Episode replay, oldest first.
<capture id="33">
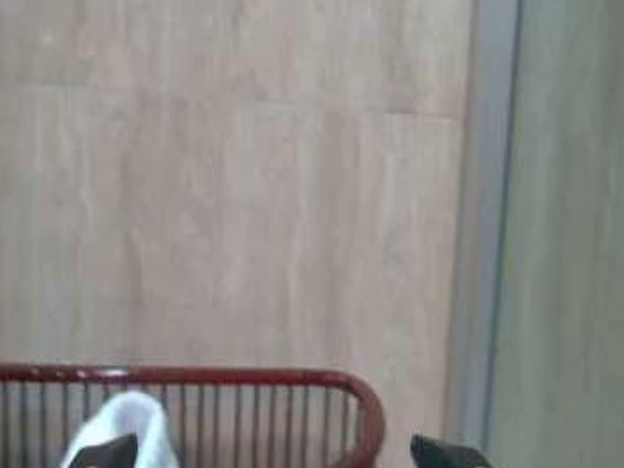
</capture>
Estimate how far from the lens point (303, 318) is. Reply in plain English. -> Close to 62.2 cm.
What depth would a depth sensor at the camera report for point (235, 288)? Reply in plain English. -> Roughly 60.3 cm from the viewpoint.
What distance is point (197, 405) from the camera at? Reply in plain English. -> Point (197, 405) sits about 57.4 cm away.
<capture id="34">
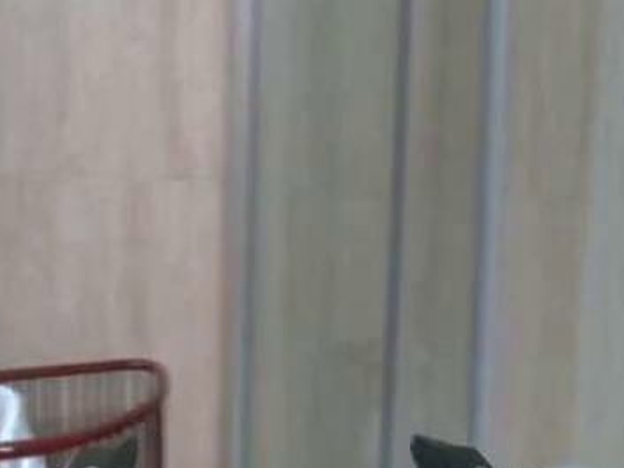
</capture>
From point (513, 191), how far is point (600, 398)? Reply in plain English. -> Close to 38.8 cm.
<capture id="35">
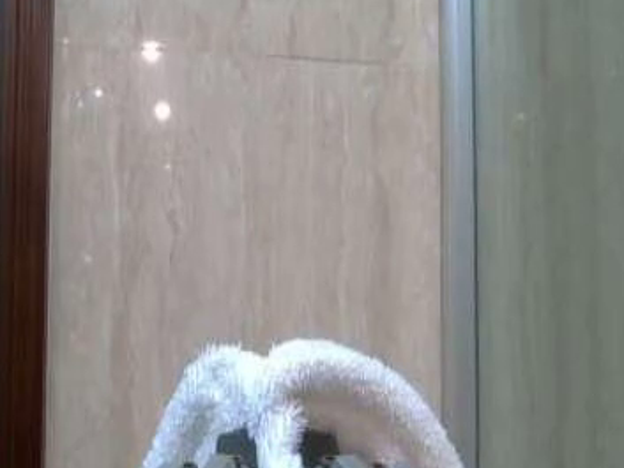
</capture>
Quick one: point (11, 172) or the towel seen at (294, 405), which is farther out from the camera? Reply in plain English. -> Point (11, 172) is the more distant one.
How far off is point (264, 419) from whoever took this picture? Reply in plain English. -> Approximately 18.7 cm.
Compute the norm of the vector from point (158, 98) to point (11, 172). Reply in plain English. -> Just about 19.5 cm.
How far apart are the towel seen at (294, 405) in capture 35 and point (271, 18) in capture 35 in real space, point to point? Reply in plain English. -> About 63.5 cm, straight-line.
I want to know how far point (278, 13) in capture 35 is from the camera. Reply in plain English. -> Close to 77.0 cm.
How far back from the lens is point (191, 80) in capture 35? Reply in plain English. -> It's about 74.1 cm away.
